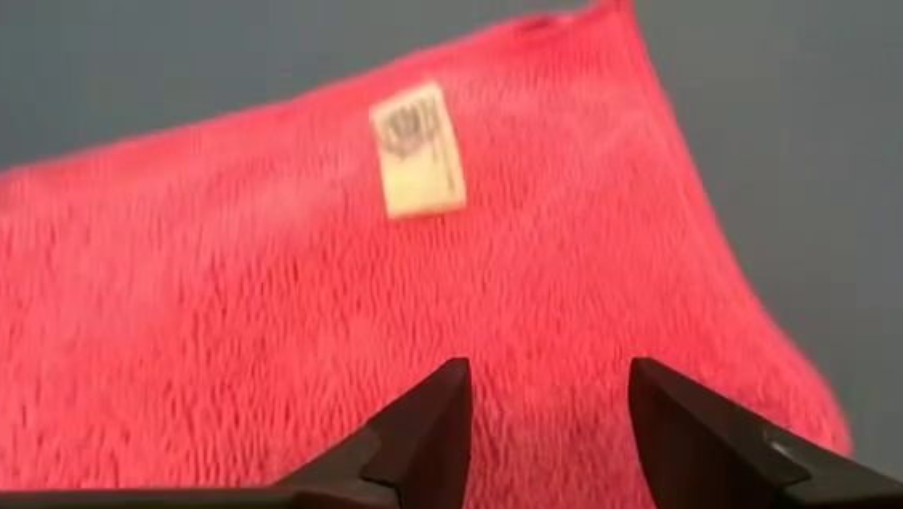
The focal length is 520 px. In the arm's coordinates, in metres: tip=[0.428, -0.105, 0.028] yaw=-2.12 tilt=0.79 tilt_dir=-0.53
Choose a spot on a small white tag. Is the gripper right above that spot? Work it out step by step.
Small white tag: at (417, 151)
Spot straight below the gripper: (545, 402)
Gap right in the picture ≈ -0.034 m
Gap up in the picture ≈ 0.068 m
Picture right, in the arm's axes = (cos(yaw), sin(yaw)) = (cos(-2.12), sin(-2.12)) = (-0.522, -0.853)
Picture up, in the arm's axes = (-sin(yaw), cos(yaw)) = (0.853, -0.522)
Move = gap right × picture right + gap up × picture up = -0.034 × (-0.522, -0.853) + 0.068 × (0.853, -0.522) = (0.076, -0.006) m
Target = tip + move = (0.428, -0.105) + (0.076, -0.006) = (0.504, -0.111) m
Distance to move = √(0.076² + (-0.006)²) = 0.076 m
Lined up (within 0.02 m)? 0.076 ≥ 0.02, so no
